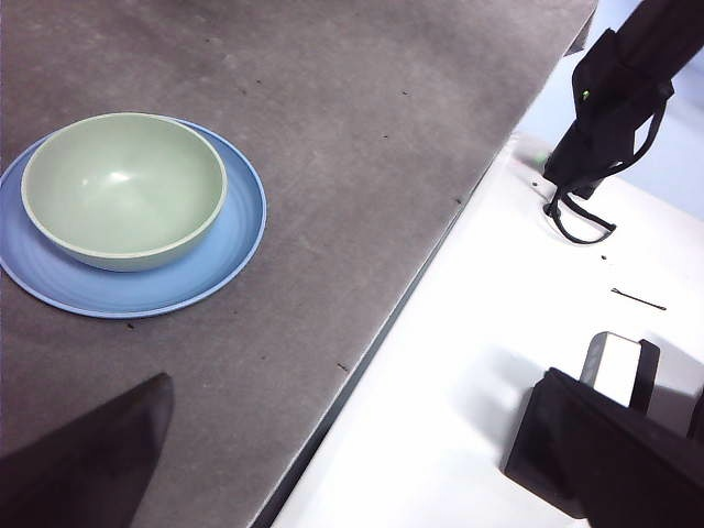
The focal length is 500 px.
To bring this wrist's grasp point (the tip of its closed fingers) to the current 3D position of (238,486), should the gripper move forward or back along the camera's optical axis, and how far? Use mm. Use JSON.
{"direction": "forward", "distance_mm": 199}

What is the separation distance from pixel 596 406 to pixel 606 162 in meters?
0.452

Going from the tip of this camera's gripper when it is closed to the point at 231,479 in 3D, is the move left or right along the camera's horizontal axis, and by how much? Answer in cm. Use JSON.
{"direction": "left", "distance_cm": 8.4}

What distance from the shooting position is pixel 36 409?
0.322 meters

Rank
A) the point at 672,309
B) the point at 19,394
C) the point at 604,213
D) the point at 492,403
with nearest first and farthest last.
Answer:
the point at 19,394 < the point at 492,403 < the point at 672,309 < the point at 604,213

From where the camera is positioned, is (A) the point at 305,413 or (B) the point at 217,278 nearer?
(A) the point at 305,413

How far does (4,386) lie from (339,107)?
39.3 cm

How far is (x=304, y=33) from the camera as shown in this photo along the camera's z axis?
604mm

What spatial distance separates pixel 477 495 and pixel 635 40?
383 millimetres

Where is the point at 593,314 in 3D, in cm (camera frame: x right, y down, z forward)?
(21.6, 4.6, 46.5)

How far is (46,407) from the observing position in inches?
12.77

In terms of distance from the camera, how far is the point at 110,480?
0.314 feet

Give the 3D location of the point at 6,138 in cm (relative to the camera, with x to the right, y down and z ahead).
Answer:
(-30.7, -11.0, 43.3)

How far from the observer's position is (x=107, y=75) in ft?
1.630

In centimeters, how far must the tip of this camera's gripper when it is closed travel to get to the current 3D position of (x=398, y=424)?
26.1

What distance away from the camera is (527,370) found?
41.7 centimetres

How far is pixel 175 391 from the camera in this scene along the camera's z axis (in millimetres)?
347

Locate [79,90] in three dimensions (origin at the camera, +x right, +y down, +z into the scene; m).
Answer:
(-0.268, -0.166, 0.479)

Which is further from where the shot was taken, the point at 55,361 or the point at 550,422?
the point at 55,361

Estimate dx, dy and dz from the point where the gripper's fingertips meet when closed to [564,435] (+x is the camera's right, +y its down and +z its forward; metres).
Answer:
(0.043, 0.007, -0.015)

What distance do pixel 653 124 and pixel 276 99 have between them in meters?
0.364

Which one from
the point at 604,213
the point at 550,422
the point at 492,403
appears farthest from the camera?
the point at 604,213

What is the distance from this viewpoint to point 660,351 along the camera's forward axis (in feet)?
1.504

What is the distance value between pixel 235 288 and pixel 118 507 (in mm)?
308

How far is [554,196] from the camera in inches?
21.00

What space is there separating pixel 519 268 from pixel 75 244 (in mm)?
382

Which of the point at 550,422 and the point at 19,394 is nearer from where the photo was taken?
the point at 550,422
